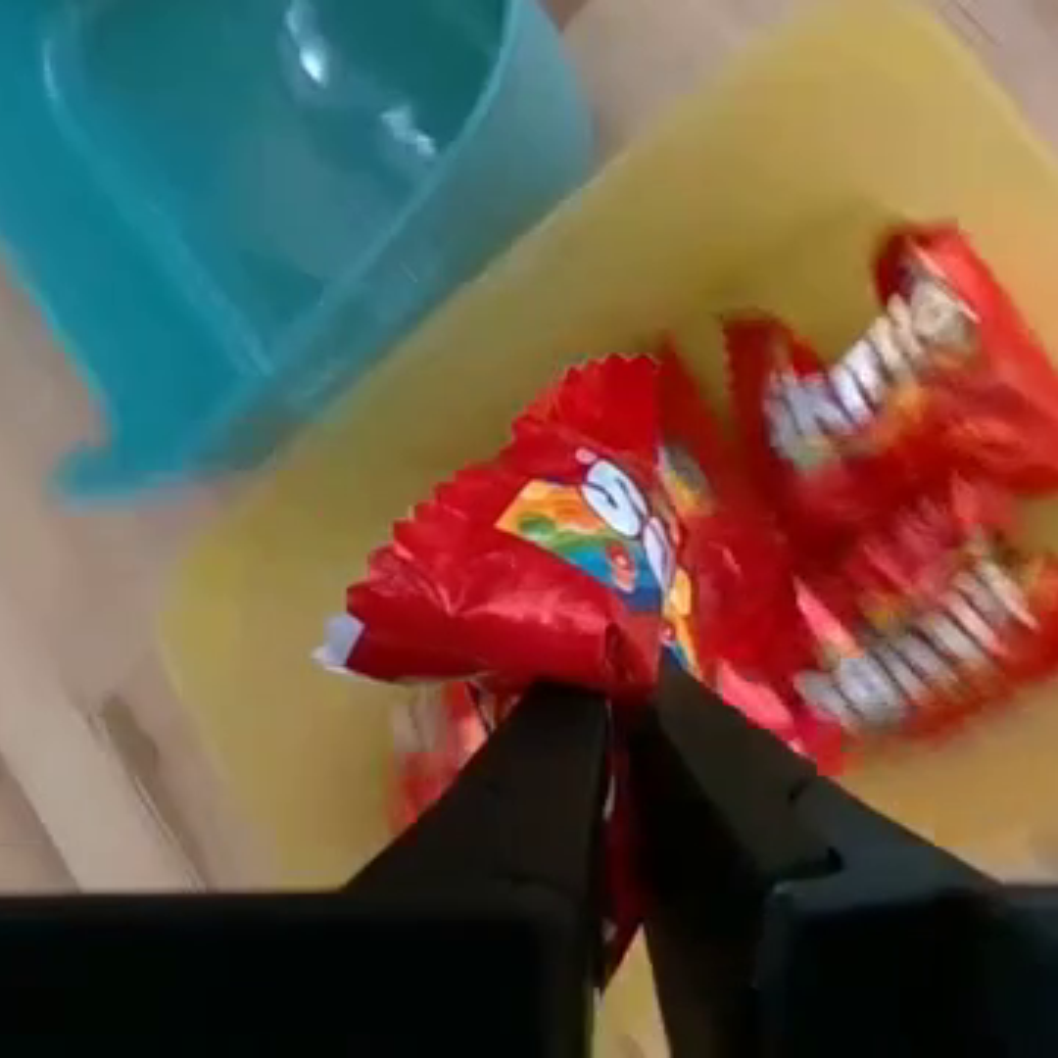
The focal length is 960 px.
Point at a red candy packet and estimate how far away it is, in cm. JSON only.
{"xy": [944, 401], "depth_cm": 16.2}
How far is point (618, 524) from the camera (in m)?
0.105
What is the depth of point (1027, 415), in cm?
15.9
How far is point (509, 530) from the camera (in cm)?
10.0
